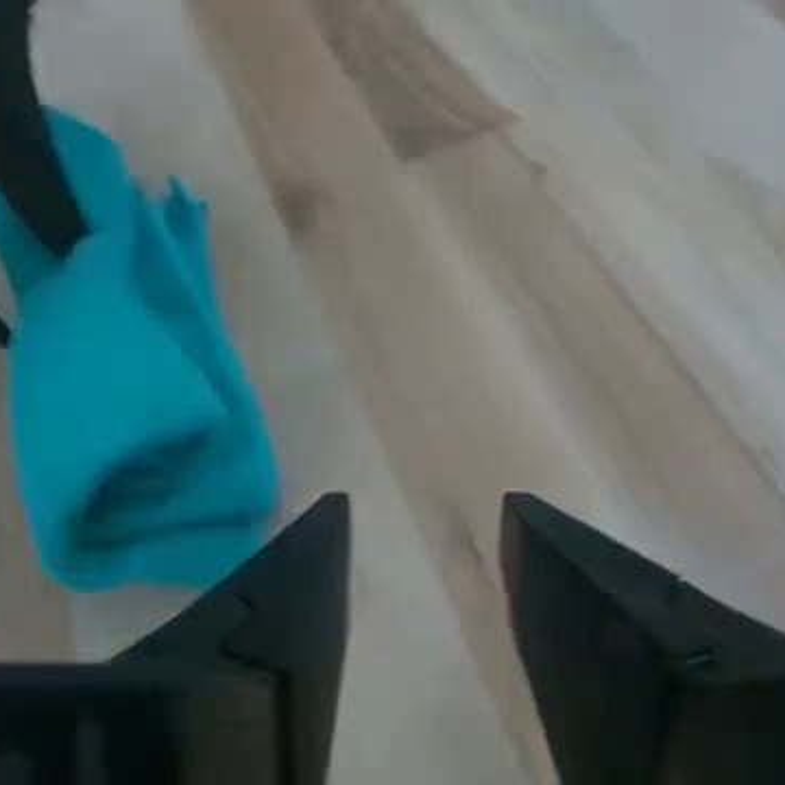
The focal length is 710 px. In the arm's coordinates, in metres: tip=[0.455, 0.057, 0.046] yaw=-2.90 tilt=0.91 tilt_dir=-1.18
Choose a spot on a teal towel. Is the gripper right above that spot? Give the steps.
Teal towel: at (160, 472)
Where the gripper would land: (456, 610)
Gap right in the picture ≈ -0.068 m
Gap up in the picture ≈ 0.031 m
Picture right, in the arm's axes = (cos(yaw), sin(yaw)) = (cos(-2.90), sin(-2.90)) = (-0.971, -0.239)
Picture up, in the arm's axes = (-sin(yaw), cos(yaw)) = (0.239, -0.971)
Move = gap right × picture right + gap up × picture up = -0.068 × (-0.971, -0.239) + 0.031 × (0.239, -0.971) = (0.073, -0.014) m
Target = tip + move = (0.455, 0.057) + (0.073, -0.014) = (0.528, 0.043) m
Length of the move = √(0.073² + (-0.014)²) = 0.074 m
Lined up (within 0.02 m)? 0.074 ≥ 0.02, so no
